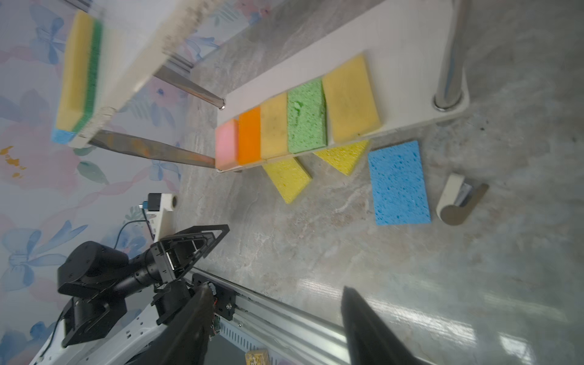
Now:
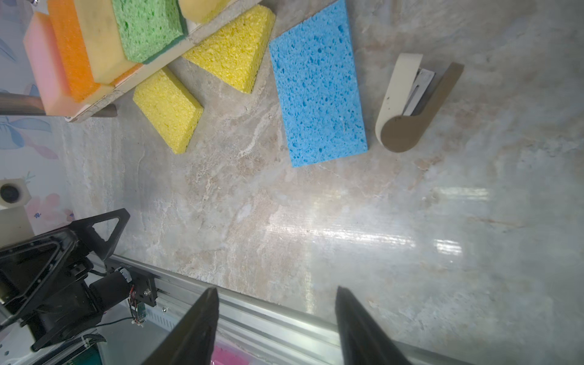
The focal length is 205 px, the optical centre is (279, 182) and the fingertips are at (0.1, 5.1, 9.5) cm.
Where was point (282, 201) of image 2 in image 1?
[364, 247]
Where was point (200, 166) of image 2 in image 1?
[301, 214]
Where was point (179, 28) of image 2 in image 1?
[325, 143]
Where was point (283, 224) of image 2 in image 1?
[362, 263]
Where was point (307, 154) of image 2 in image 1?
[388, 218]
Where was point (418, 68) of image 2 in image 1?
[462, 182]
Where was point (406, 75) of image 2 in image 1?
[455, 184]
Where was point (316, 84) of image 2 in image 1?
[397, 179]
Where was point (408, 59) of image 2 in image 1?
[456, 176]
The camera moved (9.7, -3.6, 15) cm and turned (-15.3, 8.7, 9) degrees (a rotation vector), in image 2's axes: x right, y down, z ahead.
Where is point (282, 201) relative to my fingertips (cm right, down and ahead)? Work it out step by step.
In image 1: (364, 247)
Lens distortion: small
Corrected for the turn = (364, 247) rotated by (15.3, -8.7, -9) degrees = (331, 178)
Parallax in x = 331 - 282 = 49 px
Pixels from centre = 331 - 279 = 52 px
Depth = (focal length * move right - pixels from centre * move ahead) / parallax = (205 * 9.7 - 52 * 15) / 49 = (1988.5 - 780) / 49 = 1208.5 / 49 = 24.7 cm
Right of the camera: about 0.3 cm
Down from the camera: about 2.1 cm
From the fingertips = (right, down, depth) - fingertips = (0.3, 2.1, 24.7) - (0.1, 5.1, 9.5) = (0.2, -3.0, 15.2) cm
Would closing now pinch that exact spot? no
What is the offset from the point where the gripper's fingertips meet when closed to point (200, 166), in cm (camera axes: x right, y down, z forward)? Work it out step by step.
In image 1: (301, 214)
Lens distortion: small
Corrected for the turn = (301, 214) rotated by (15.3, -8.7, -9) degrees = (270, 158)
Parallax in x = 270 - 200 = 70 px
Pixels from centre = 270 - 279 = -9 px
Depth = (focal length * move right - pixels from centre * move ahead) / parallax = (205 * 9.7 - (-9) * 15) / 70 = (1988.5 - (-135)) / 70 = 2123.5 / 70 = 30.3 cm
Right of the camera: about -11.7 cm
Down from the camera: about -2.2 cm
From the fingertips = (right, down, depth) - fingertips = (-11.7, -2.2, 30.3) - (0.1, 5.1, 9.5) = (-11.8, -7.3, 20.8) cm
Would closing now pinch that exact spot? no
